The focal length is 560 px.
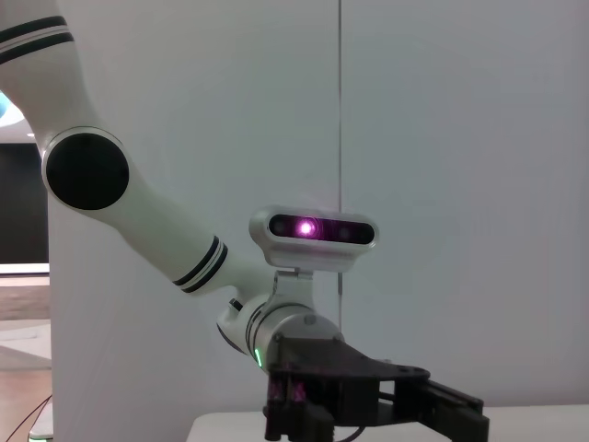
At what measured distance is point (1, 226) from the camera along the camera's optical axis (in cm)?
330.4

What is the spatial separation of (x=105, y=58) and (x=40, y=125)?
0.343 meters

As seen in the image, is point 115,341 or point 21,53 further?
point 115,341

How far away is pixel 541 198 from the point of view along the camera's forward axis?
71.7 cm

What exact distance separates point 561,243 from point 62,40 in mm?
629

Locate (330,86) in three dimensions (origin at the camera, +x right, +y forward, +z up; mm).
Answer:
(37, 681, 166)

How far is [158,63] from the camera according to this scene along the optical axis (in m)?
0.660

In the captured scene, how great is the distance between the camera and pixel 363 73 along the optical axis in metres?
0.683

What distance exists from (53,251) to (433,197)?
465 mm

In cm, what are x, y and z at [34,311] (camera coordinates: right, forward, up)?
(-131.2, 277.3, -44.0)

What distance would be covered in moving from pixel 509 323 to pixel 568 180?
7.82 inches

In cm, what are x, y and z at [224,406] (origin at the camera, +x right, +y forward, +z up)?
(-9.4, 69.0, -22.7)

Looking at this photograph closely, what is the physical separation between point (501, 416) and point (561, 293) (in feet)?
0.594

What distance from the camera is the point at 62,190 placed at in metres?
0.344

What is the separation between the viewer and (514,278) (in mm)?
719

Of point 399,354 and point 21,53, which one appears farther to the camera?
point 399,354

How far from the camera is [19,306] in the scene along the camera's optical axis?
9.256 ft

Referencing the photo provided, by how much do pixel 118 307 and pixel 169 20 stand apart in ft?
1.131

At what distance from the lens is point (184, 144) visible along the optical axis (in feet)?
2.193

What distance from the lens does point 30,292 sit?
2886 mm
